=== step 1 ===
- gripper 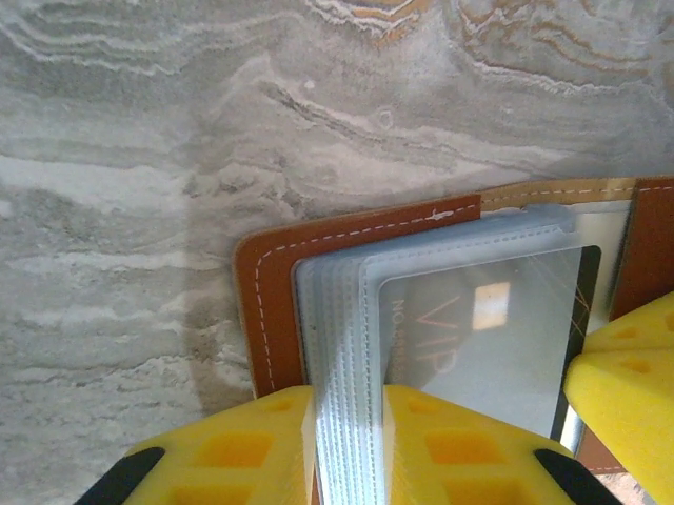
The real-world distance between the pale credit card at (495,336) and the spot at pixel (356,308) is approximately 37 millimeters.
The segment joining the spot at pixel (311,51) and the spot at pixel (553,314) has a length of 82 millimeters.
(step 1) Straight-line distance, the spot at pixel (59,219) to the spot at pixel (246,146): 33 millimeters.
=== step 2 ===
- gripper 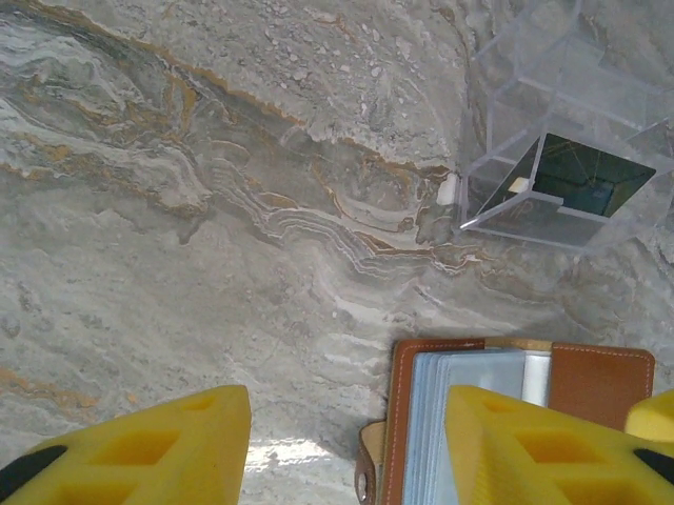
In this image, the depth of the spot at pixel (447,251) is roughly 216 millimeters.
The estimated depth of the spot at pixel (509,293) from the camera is 236 millimeters.
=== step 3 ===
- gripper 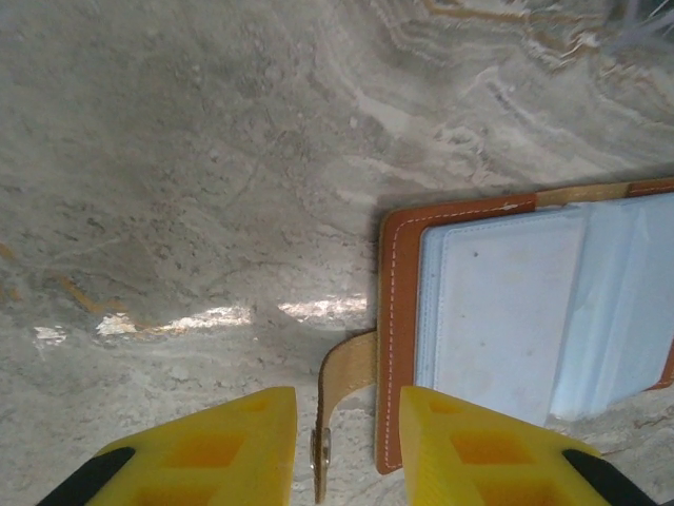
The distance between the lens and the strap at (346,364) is 136 millimeters.
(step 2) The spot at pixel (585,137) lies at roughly 256 millimeters from the camera.
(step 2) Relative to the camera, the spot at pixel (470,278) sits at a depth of 224 millimeters.
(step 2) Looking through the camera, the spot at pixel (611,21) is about 262 millimeters away.
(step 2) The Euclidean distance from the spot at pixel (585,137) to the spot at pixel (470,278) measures 123 millimeters.
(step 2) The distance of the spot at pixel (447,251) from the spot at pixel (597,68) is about 164 millimeters.
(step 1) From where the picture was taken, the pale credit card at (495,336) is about 97 millimeters away.
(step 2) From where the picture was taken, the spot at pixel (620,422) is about 243 millimeters away.
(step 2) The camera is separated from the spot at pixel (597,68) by 259 millimeters.
